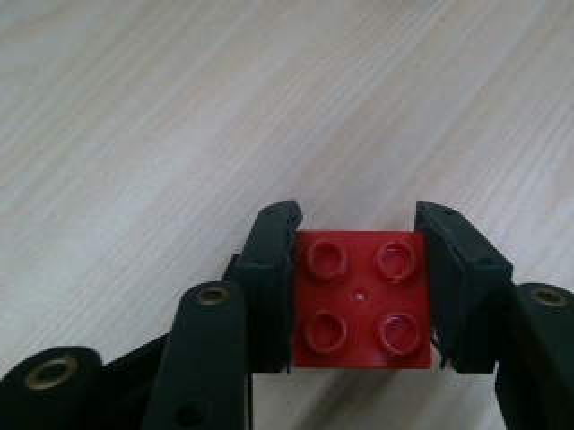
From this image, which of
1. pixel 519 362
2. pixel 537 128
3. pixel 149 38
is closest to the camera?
pixel 519 362

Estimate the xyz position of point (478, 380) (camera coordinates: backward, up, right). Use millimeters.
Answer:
(-99, -44, 51)

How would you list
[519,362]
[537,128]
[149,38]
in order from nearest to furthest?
1. [519,362]
2. [537,128]
3. [149,38]

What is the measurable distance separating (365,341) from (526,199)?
0.237ft

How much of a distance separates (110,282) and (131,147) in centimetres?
4.4

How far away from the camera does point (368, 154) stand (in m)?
0.122

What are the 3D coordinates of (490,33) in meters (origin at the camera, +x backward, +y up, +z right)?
(-0.131, 0.065, 0.072)

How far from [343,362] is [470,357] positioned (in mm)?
25

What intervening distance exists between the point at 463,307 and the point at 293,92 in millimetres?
91

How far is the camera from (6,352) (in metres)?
0.115

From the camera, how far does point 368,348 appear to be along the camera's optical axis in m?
0.080

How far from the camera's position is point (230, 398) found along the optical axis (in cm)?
5.1

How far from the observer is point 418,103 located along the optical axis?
12.6 cm

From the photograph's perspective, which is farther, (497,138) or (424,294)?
(497,138)

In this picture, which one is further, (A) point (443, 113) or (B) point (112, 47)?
(B) point (112, 47)

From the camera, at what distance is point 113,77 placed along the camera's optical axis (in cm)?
14.1

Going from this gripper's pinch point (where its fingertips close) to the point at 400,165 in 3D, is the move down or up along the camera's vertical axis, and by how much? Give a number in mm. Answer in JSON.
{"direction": "up", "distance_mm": 23}

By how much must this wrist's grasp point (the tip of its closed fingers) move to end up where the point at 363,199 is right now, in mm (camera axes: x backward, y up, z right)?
(-6, 12, 3)

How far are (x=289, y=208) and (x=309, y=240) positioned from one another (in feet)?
0.034

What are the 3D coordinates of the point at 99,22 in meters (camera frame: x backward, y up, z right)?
(-0.149, 0.071, -0.068)

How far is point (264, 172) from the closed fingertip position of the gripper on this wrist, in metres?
0.036

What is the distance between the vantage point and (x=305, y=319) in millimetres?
83

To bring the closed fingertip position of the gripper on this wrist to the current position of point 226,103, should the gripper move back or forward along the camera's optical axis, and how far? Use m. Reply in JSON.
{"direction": "forward", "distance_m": 0.021}

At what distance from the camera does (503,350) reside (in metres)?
0.070

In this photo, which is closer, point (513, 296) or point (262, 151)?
point (513, 296)

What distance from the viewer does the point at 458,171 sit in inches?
4.62

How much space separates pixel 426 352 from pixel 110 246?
94 mm
